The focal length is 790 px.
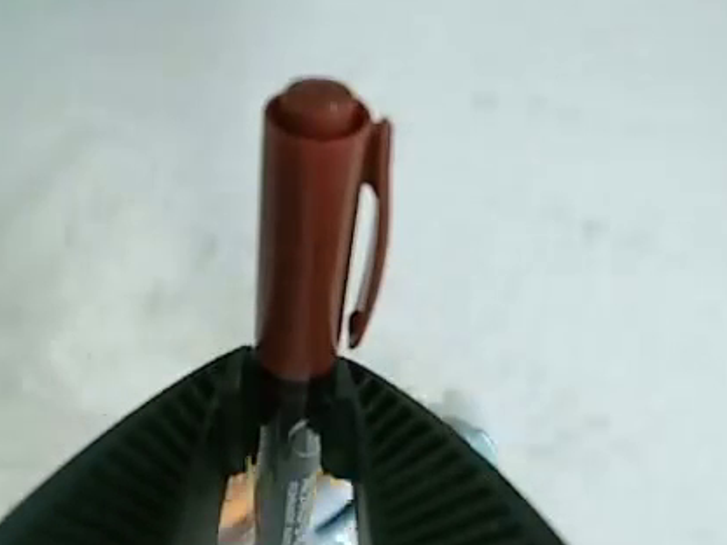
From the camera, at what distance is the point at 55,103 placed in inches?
8.37

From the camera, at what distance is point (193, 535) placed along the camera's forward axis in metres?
0.100

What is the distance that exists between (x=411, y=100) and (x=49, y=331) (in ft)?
0.413

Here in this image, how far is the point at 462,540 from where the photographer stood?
0.093 m

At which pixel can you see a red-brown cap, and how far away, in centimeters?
(311, 231), 10.4 centimeters

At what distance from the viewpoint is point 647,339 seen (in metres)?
0.269

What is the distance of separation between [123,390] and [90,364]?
1.2 centimetres

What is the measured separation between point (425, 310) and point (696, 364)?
0.322ft

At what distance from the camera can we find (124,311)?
223 millimetres

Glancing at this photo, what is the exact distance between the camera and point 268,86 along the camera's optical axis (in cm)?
22.8

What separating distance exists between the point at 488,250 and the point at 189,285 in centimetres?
9.4

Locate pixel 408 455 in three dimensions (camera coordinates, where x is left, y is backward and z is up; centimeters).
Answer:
(-0.6, -11.0, -2.5)

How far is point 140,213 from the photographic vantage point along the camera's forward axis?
0.222m

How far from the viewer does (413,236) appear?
0.244 m

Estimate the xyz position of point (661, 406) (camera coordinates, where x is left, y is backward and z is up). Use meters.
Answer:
(-0.099, -0.272, -0.045)
